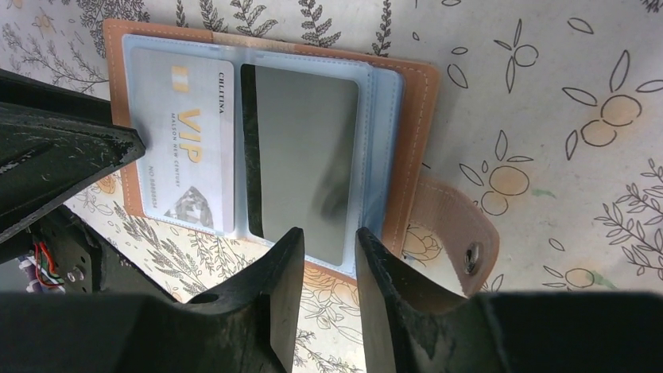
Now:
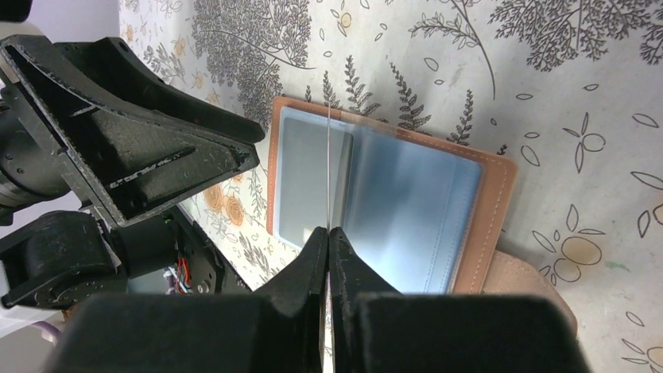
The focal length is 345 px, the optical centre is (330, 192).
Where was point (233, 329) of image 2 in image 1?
on the gripper
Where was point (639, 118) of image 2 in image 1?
[574, 23]
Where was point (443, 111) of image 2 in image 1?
[356, 26]
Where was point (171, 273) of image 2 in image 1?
[30, 262]
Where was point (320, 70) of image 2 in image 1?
out of view
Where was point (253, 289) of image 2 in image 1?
[143, 268]
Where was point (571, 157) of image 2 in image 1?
[501, 74]
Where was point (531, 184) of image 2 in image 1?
[458, 110]
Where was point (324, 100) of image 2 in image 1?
[203, 19]
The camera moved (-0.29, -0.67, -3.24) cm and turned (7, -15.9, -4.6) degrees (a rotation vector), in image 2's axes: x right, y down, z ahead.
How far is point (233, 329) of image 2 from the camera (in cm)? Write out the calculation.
Match in image 1: it moves with the camera, so can't triangulate
Depth ≈ 3.1 cm
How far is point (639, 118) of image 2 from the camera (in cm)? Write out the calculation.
Match in image 1: (574, 23)
Lens distortion: small
Corrected for the turn = (574, 23) rotated by (-7, 15.9, 4.6) degrees = (752, 60)
Disparity in x = 752 − 639 = 113 px
Pixels from centre = 752 − 330 = 422 px
Depth = (focal length × move right − pixels from centre × move ahead) / disparity = (345 × (-0.29) − 422 × (-3.24)) / 113 = (-100.05 − (-1367.28)) / 113 = 1267.23 / 113 = 11.2 cm
